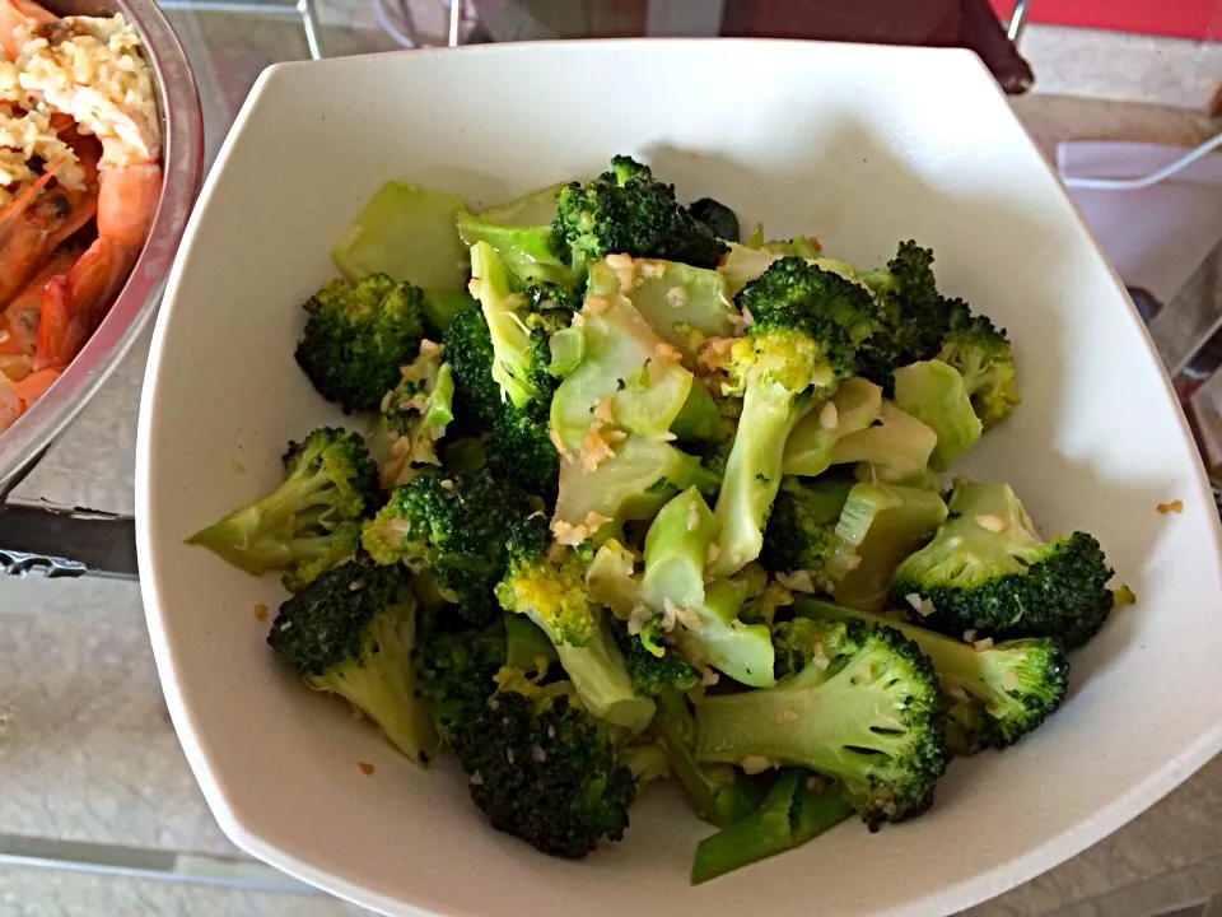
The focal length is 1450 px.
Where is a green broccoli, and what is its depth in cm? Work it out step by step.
Position in the image: (782, 387)
Endpoints: (721, 573), (817, 268)
Span in pixels = sqrt((817 - 721)^2 + (573 - 268)^2) = 320 px
Real span ≈ 7.0 cm
Depth = focal length * real span / span in pixels = 1450 * 7.0 / 320 = 31.7 cm
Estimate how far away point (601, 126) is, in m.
0.38
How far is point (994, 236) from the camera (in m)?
0.37
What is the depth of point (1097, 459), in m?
0.34
